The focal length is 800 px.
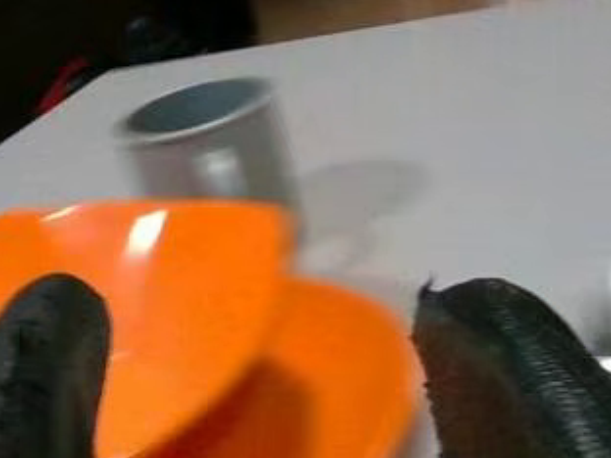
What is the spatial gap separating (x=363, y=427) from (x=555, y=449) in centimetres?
20.7

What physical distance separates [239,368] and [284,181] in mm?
211

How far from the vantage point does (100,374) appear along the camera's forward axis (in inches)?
3.54

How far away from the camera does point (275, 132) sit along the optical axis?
41.6 cm

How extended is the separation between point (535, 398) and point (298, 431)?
21.7cm

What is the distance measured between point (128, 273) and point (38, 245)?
5.0cm

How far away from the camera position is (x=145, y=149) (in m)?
0.38

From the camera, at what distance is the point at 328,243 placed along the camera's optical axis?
43.1 centimetres

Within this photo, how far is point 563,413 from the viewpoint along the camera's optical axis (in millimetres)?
71

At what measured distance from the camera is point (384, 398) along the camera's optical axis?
276 mm

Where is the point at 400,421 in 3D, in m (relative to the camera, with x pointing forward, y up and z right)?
(0.260, -0.062, 0.030)

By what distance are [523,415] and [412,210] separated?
37.2cm

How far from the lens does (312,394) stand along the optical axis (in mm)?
297

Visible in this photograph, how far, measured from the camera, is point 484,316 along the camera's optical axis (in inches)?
3.35

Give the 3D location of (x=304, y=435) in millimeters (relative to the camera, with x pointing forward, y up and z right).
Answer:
(279, -72, -1)

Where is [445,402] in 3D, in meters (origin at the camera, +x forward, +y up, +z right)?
(0.092, -0.020, 0.016)

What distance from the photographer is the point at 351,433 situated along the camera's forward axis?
271mm
